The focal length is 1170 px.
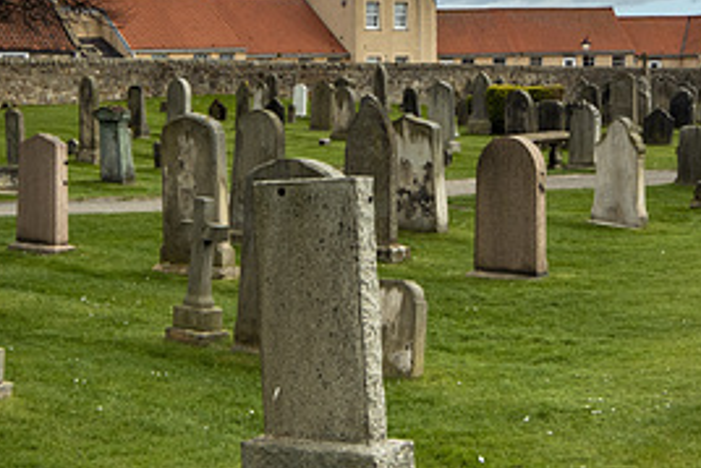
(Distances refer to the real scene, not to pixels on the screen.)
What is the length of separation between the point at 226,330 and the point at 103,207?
937 cm

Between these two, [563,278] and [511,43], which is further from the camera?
[511,43]

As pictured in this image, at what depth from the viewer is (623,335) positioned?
1030 centimetres

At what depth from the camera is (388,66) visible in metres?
50.8

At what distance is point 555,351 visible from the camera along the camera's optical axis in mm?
9760

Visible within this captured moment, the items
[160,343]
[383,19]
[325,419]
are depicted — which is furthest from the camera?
[383,19]

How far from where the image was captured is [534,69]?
167 ft

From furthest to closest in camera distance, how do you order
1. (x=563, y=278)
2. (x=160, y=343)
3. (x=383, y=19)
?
1. (x=383, y=19)
2. (x=563, y=278)
3. (x=160, y=343)

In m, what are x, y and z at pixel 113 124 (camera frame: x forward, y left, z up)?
(21.58, 4.16, 1.99)

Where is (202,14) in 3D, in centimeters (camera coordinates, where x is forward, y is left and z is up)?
(6002, 740, 1115)

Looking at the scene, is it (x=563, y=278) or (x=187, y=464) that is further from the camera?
(x=563, y=278)

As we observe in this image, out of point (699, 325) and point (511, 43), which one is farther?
point (511, 43)

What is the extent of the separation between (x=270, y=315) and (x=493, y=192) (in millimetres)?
7064

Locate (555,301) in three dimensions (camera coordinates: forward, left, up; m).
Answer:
(11.73, -2.07, -0.69)

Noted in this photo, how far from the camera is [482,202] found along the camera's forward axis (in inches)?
507

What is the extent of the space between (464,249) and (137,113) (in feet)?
60.4

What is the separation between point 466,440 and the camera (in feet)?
22.9

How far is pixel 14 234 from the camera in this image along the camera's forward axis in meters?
15.7

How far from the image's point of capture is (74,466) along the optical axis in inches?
261

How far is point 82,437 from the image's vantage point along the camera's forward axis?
7.17m

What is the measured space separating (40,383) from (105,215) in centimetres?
929

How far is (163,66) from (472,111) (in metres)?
14.2

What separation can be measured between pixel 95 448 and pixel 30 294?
4990 millimetres
